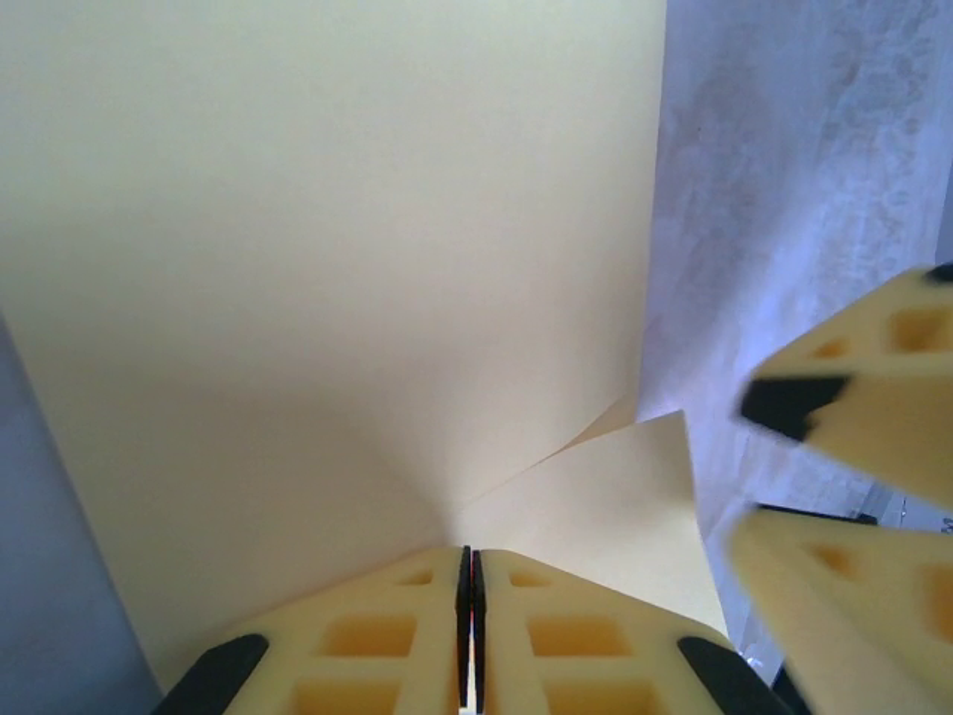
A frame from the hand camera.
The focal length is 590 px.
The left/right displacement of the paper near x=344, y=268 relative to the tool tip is 0.6 inches to the left.
